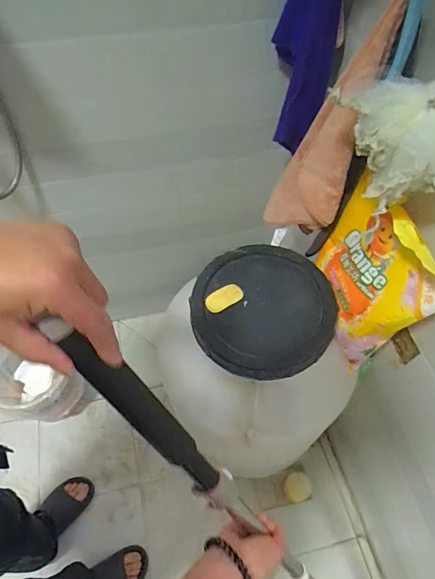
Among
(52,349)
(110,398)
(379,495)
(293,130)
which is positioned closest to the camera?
(52,349)

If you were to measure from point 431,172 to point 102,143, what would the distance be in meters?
0.678

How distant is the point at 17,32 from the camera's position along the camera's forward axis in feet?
2.305

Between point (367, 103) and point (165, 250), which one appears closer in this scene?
point (367, 103)

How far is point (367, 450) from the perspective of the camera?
109.8cm

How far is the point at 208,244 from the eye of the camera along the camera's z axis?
1187 mm

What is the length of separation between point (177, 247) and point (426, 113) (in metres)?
0.809

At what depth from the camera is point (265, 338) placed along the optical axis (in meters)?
0.687

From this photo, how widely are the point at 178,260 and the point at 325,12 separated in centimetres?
72.2

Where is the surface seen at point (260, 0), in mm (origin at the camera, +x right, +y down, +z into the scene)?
(75, -505, 688)

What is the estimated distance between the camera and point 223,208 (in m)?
1.115

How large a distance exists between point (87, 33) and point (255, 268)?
511 mm

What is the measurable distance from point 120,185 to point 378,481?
1.086 metres

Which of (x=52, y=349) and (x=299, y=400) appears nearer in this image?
(x=52, y=349)

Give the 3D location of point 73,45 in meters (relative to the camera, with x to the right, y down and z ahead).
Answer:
(-0.252, -0.428, 0.693)

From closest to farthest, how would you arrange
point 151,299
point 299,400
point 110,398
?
point 110,398 → point 299,400 → point 151,299

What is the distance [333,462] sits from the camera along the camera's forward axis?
3.788ft

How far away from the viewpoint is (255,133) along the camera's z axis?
0.953m

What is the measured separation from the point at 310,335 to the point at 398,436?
597 millimetres

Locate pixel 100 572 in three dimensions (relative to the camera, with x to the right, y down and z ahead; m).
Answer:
(-0.321, 0.776, 1.043)

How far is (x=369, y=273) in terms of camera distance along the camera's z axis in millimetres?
674

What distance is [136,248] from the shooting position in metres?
1.140

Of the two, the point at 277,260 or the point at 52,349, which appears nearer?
the point at 52,349
